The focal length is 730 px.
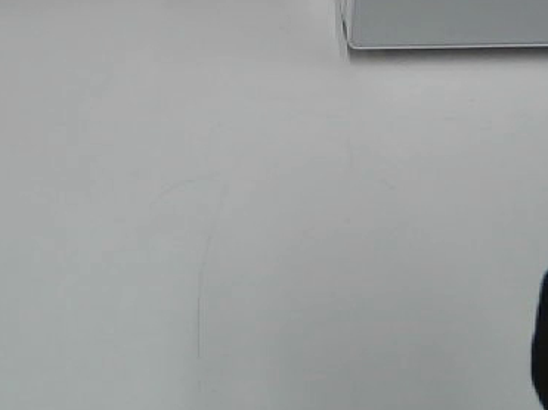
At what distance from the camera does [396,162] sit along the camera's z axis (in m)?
0.474

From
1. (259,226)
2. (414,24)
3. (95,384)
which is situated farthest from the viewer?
(414,24)

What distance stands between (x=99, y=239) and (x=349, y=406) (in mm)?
177

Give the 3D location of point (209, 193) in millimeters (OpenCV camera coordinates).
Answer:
(-41, -7, 461)

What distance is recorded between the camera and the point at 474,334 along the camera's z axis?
1.308 feet

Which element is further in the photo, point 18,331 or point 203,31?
point 203,31

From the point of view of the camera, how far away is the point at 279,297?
1.357 feet

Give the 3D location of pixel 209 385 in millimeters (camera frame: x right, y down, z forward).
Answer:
(-34, 94, 382)

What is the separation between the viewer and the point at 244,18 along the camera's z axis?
0.572m

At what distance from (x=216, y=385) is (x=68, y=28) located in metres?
0.326

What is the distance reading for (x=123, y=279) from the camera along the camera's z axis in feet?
1.388

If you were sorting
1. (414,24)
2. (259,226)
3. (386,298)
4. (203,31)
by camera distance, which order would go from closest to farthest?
(386,298), (259,226), (414,24), (203,31)

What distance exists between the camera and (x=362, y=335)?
39.9 centimetres

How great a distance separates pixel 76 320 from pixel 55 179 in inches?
4.29

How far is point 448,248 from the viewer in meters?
0.432

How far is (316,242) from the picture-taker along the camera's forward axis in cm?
43.7

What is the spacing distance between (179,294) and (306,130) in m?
0.149

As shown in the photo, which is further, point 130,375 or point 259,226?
point 259,226

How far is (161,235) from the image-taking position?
0.442m

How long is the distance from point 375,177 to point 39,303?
218 millimetres

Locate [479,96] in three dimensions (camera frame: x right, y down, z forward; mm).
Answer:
(143, -76, 510)

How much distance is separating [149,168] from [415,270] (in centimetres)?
18.1

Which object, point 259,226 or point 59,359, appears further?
point 259,226
